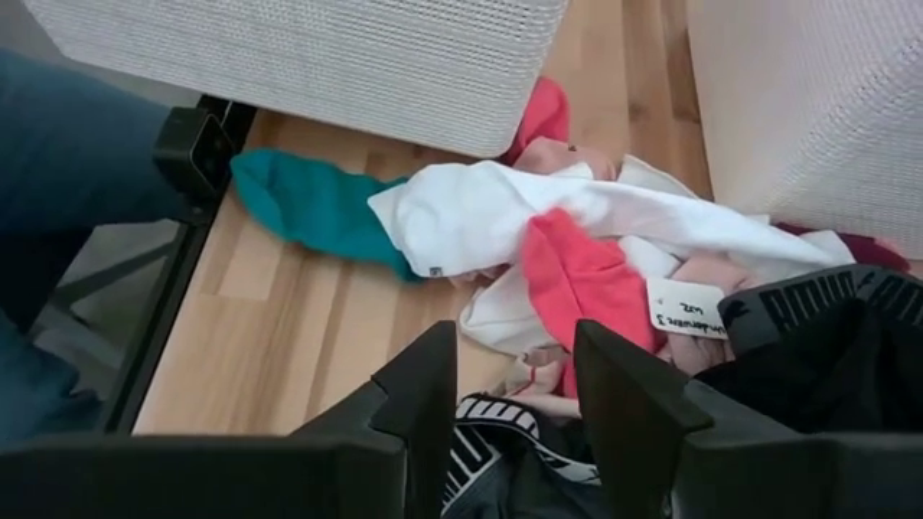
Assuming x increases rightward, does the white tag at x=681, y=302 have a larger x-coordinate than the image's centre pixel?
Yes

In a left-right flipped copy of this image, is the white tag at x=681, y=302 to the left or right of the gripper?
Left

